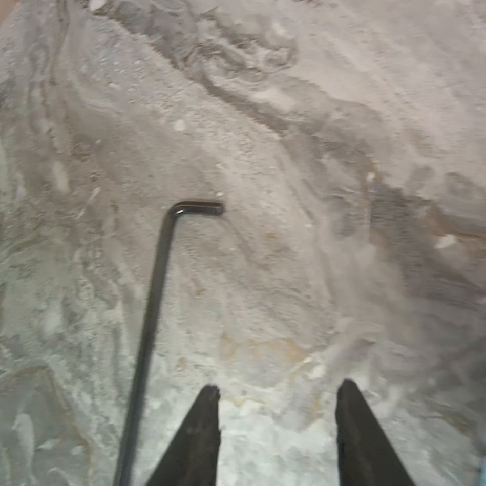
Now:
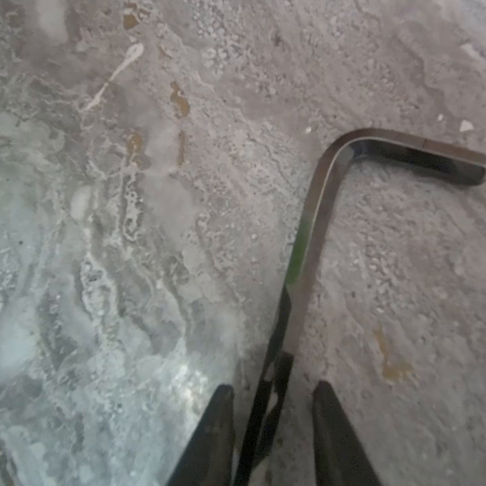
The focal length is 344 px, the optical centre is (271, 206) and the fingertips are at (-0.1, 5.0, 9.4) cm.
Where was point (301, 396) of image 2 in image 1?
[165, 311]
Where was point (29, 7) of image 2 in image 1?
[53, 181]
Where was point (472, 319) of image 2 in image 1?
[226, 265]
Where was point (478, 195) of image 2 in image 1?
[224, 218]
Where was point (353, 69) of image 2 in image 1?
[178, 181]
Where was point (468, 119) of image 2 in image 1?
[220, 191]
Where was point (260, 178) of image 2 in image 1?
[146, 230]
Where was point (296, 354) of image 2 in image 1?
[163, 295]
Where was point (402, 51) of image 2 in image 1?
[195, 171]
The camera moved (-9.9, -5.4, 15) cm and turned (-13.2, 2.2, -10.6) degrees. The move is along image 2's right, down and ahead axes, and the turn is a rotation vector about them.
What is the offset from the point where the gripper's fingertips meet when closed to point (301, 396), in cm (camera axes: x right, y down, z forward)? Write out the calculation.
In image 1: (165, 311)
Lens distortion: small
Without the rotation = (165, 311) rotated by (13.2, -2.2, 10.6) degrees = (144, 208)
Shift in y = 208 - 396 = -188 px
Pixels from centre = 208 - 206 = 2 px
Depth = (focal length × move down - pixels from centre × move ahead) / shift = (344 × (-5.4) - 2 × 15) / (-188) = (-1857.6 - 30) / (-188) = -1887.6 / (-188) = 10.0 cm
Right of the camera ≈ 0.9 cm
Down from the camera ≈ 5.1 cm
Offset = (right, down, depth) - fingertips = (0.9, 5.1, 10.0) - (-0.1, 5.0, 9.4) = (1.0, 0.1, 0.6) cm
Between the fingers? yes
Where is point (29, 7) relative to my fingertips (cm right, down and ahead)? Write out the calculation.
In image 1: (53, 181)
Lens distortion: small, but non-square pixels can throw off triangulation
Depth by eye ≈ 12.5 cm
Right of the camera ≈ -8.8 cm
Down from the camera ≈ -6.8 cm
Offset = (right, down, depth) - fingertips = (-8.8, -6.8, 12.5) - (-0.1, 5.0, 9.4) = (-8.7, -11.8, 3.1) cm
Between the fingers? no
